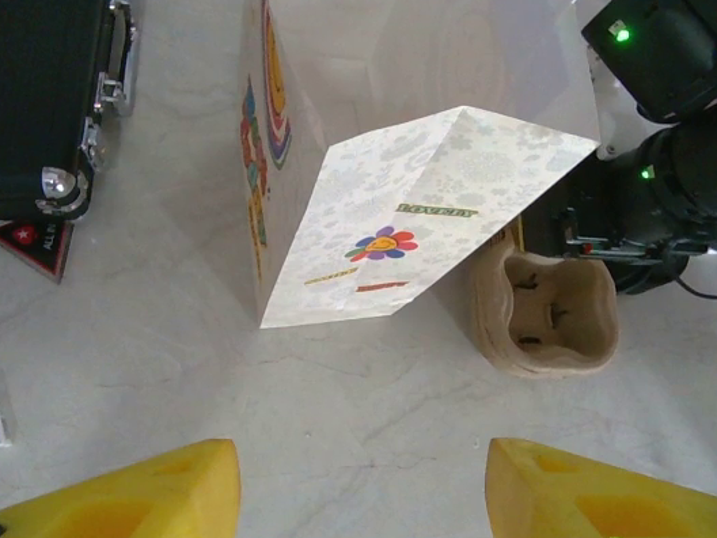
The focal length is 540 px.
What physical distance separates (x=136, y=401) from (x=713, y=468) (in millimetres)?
495

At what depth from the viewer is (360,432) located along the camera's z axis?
40.9 centimetres

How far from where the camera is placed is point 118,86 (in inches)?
15.99

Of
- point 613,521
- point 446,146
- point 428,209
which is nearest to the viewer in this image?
point 613,521

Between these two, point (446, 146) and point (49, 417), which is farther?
point (49, 417)

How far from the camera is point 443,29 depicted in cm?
32.8

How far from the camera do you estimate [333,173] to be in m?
0.192

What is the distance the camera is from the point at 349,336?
43.1cm

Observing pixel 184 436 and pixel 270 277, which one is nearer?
pixel 270 277

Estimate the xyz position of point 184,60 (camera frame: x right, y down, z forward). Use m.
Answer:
(-0.156, -0.187, 0.475)

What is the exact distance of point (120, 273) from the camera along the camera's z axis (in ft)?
1.316

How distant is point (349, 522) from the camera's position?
386mm

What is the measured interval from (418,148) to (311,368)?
9.92 inches

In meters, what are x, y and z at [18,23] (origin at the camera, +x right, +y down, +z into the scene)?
(-0.240, -0.173, 0.370)

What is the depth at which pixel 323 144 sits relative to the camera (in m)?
0.176

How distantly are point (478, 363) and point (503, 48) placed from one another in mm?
265

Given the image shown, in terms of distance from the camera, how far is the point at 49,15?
379 mm

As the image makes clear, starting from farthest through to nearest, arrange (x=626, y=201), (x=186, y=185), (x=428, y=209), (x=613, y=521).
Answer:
(x=186, y=185)
(x=626, y=201)
(x=428, y=209)
(x=613, y=521)

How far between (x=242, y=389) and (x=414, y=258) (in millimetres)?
175

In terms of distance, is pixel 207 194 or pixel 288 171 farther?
pixel 207 194

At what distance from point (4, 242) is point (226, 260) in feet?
0.514

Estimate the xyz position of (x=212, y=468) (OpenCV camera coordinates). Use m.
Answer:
(-0.022, 0.029, 0.079)

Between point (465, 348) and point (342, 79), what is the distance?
10.16 inches
